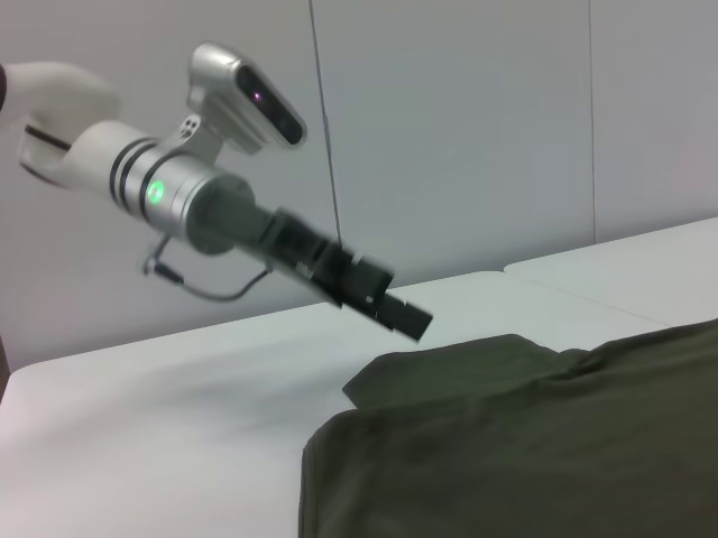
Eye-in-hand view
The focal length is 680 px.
Of the cloth at (460, 376) and point (641, 415), is the latter farther from the camera? Answer: No
Depth reading at point (671, 350)? Measure in inches. Round it. Number only. Answer: 23
what depth is point (356, 289) at
Measure in inches. Round it. Number only. Answer: 20
From the camera, how far is point (204, 442)? Measure in inches. Round it. Number only. Answer: 21
What's the camera's distance to point (192, 326)? Measure in inches. Round it. Number only. Answer: 33
